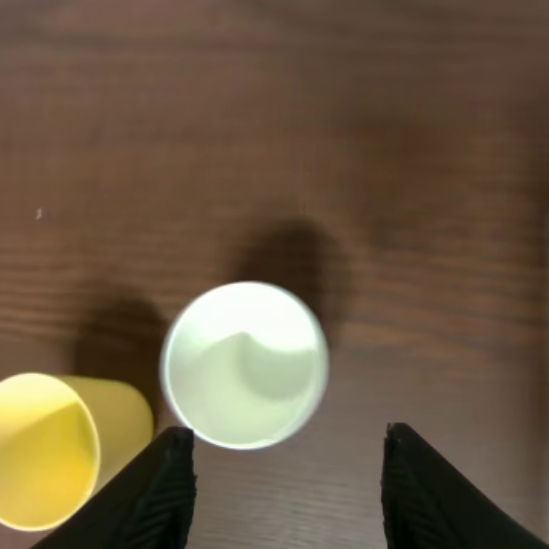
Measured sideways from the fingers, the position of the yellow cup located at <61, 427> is 0.133 metres left.
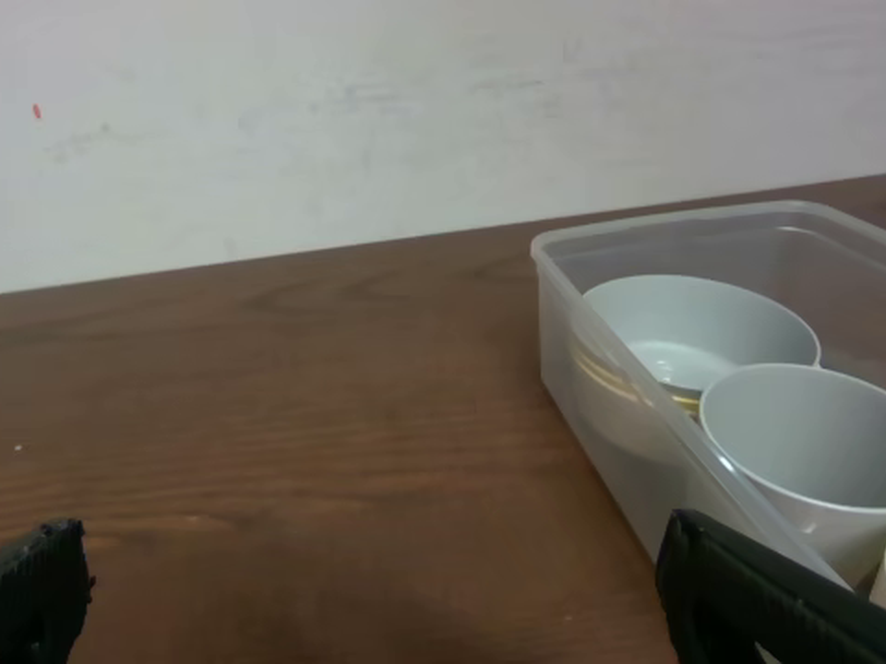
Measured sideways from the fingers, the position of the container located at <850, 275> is 0.268 metres right.
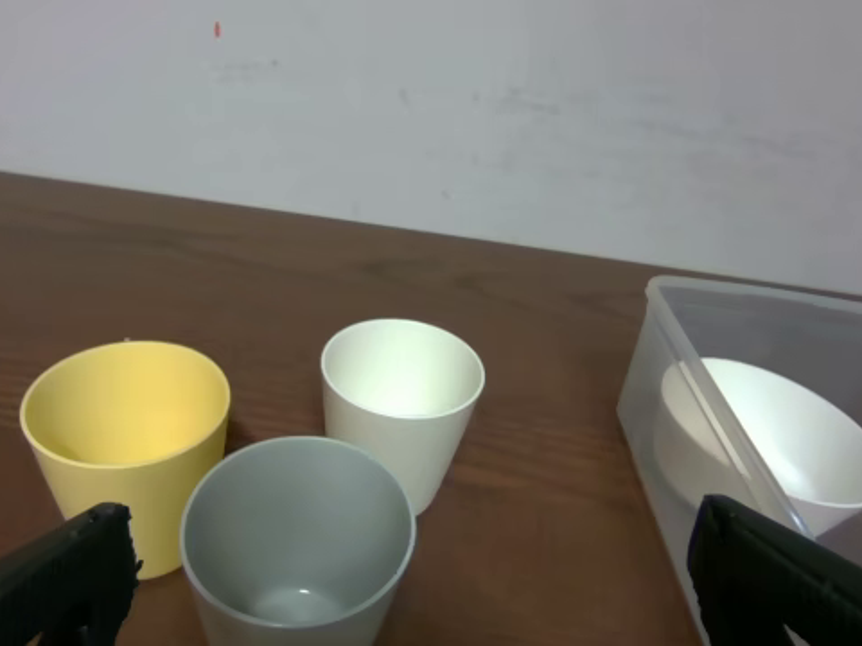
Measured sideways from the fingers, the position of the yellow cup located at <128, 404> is 0.127 metres left.
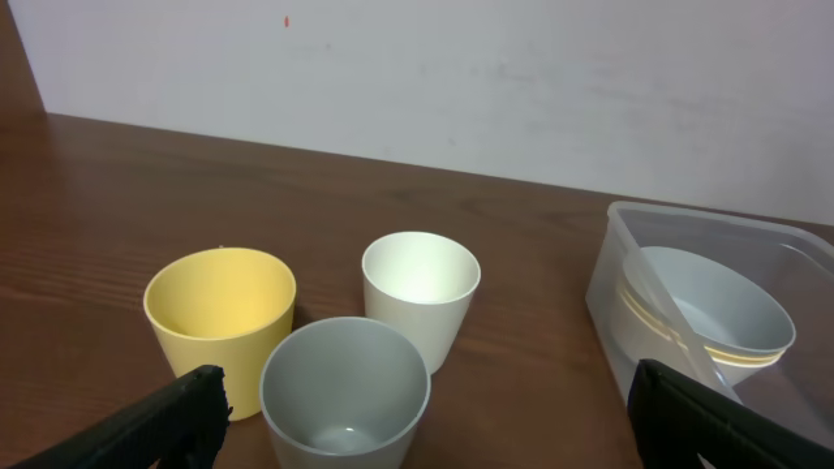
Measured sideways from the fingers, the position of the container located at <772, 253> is 0.300 metres right.
